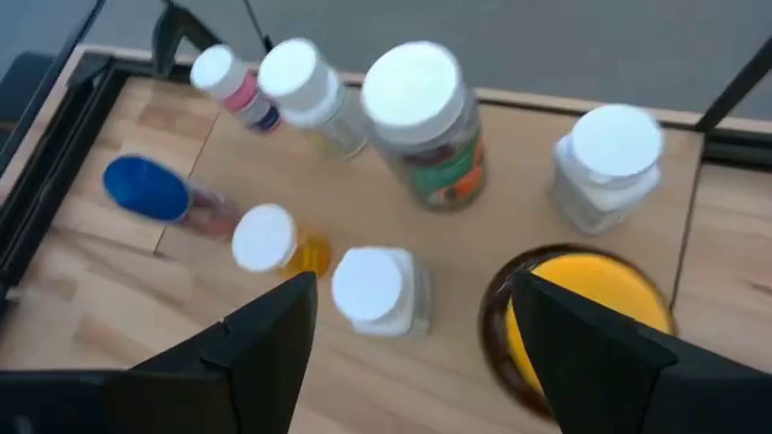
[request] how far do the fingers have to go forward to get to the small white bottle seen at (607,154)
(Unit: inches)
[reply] about 3.5 in
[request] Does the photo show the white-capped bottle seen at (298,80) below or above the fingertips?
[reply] above
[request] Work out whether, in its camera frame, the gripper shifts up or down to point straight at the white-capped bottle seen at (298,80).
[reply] up
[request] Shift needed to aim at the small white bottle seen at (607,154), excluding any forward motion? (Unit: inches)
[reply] right 3.8 in, up 0.8 in
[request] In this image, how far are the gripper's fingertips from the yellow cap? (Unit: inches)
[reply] about 2.3 in
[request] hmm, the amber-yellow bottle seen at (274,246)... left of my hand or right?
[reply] left
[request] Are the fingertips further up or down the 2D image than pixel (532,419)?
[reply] up
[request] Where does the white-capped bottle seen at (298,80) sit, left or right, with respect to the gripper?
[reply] left
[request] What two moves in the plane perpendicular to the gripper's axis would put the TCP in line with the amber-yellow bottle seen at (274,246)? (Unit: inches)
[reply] left 3.2 in, down 1.9 in
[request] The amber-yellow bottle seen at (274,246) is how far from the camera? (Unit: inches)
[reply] about 9.9 in
